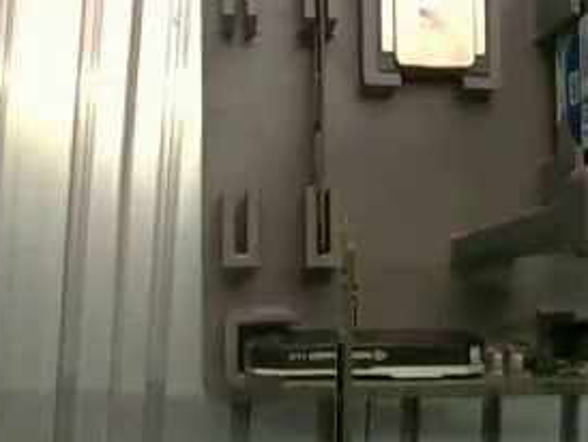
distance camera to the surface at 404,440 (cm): 39.1
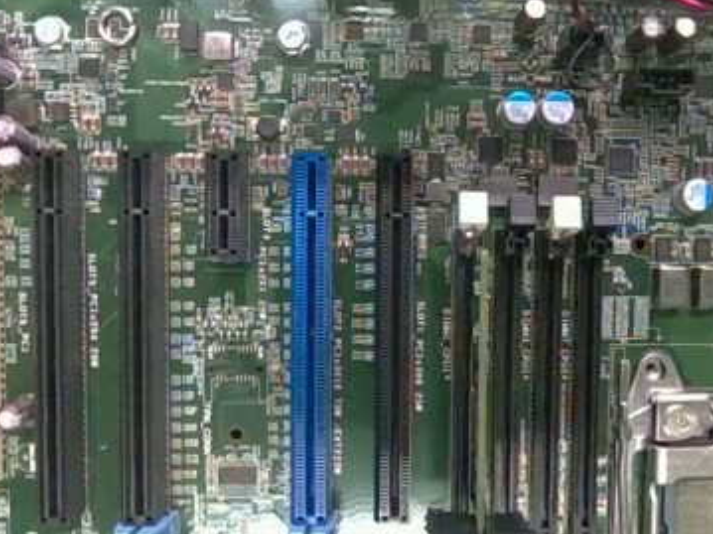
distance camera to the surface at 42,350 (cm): 19.9
